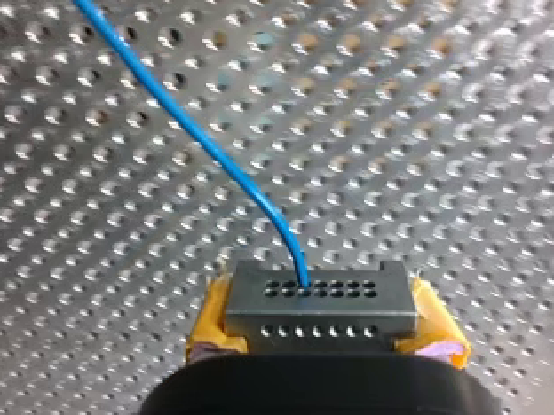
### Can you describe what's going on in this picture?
A grey block with rows of small holes is held between two orange-yellow pads at the bottom of the view. A blue cable runs from the upper left down to the block. Behind them is a shiny metallic surface covered in small holes or bumps.

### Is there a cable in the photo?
Yes, there is a cable in the photo.

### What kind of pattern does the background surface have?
It has a repeating pattern of small round holes or bumps.

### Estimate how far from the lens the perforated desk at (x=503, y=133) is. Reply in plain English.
The camera is 0.260 m from the perforated desk at (x=503, y=133).

